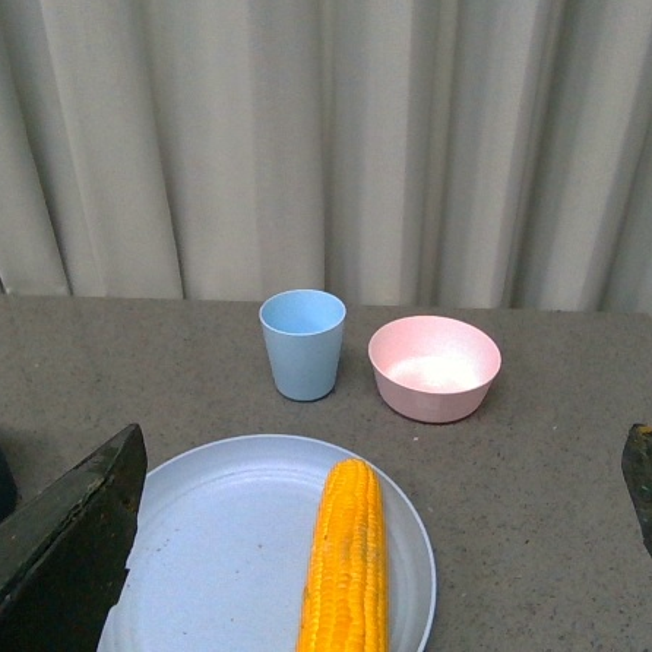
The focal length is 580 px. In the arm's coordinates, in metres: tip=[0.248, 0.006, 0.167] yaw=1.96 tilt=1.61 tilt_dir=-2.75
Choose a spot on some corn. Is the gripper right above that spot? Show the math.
Corn: at (345, 562)
Spot straight below the gripper: below the image
Error right in the image ≈ -0.001 m
Error up in the image ≈ 0.152 m
Image right, in the arm's axes = (cos(yaw), sin(yaw)) = (cos(1.96), sin(1.96)) = (-0.379, 0.925)
Image up, in the arm's axes = (-sin(yaw), cos(yaw)) = (-0.925, -0.379)
Move = error right × image right + error up × image up = -0.001 × (-0.379, 0.925) + 0.152 × (-0.925, -0.379) = (-0.140, -0.059) m
Goal = tip + move = (0.248, 0.006) + (-0.140, -0.059) = (0.108, -0.053) m
Length of the move = √((-0.140)² + (-0.059)²) = 0.152 m
Lined up (within 0.02 m)? 0.152 ≥ 0.02, so no
